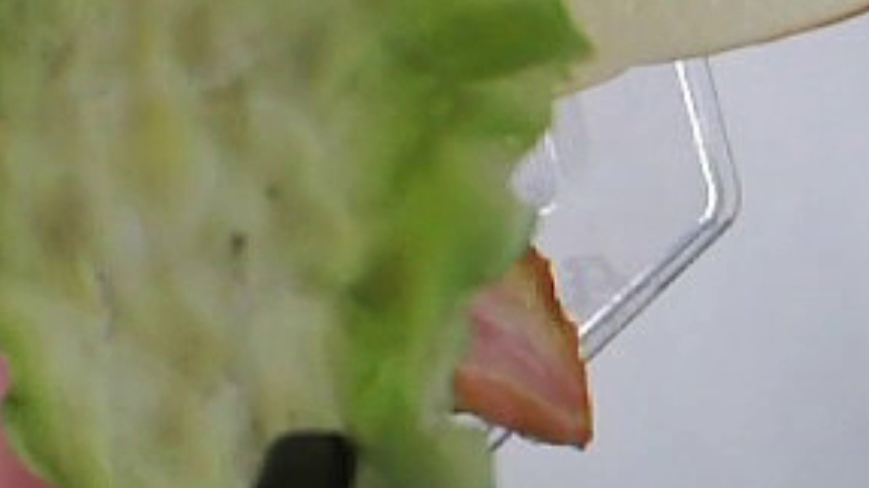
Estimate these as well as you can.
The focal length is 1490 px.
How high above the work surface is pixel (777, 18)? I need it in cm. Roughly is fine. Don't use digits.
eight centimetres
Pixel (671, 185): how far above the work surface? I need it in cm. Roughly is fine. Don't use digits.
four centimetres
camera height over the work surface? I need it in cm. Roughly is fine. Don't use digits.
twenty-four centimetres
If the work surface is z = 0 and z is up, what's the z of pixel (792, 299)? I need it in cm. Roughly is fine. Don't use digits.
zero centimetres
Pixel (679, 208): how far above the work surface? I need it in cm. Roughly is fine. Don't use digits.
five centimetres
